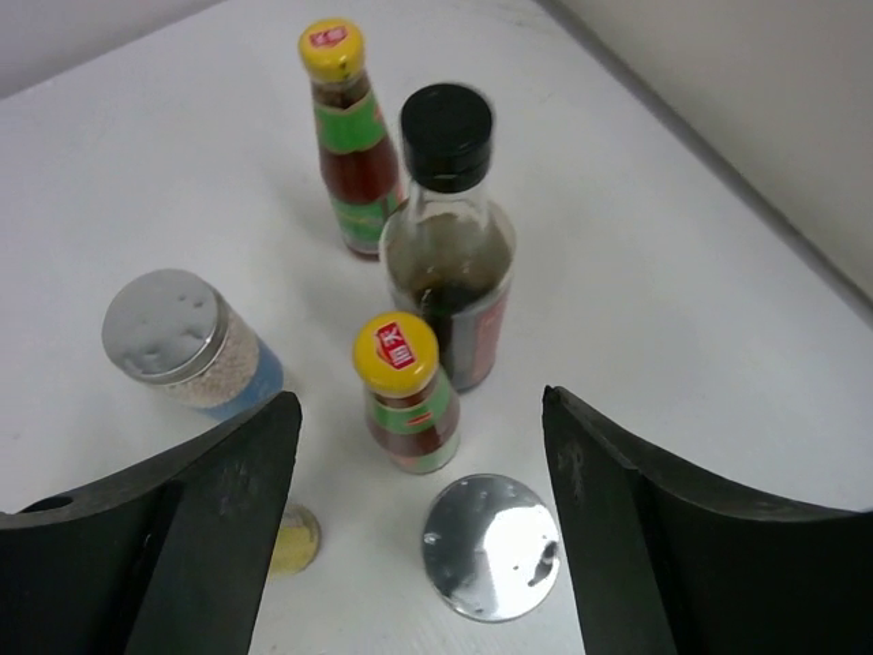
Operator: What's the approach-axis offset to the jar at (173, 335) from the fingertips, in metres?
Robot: 0.080 metres along the approach axis.
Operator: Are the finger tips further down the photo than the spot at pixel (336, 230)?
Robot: Yes.
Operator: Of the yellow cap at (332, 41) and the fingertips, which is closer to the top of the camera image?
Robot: The yellow cap at (332, 41) is closer to the top edge than the fingertips.
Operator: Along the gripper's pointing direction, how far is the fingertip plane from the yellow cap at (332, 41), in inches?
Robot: Looks like 7.8 inches.
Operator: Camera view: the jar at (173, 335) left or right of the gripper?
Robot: Pretty sure it's left.
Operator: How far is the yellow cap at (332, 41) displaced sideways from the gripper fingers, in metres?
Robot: For the yellow cap at (332, 41): 0.047 metres to the left.
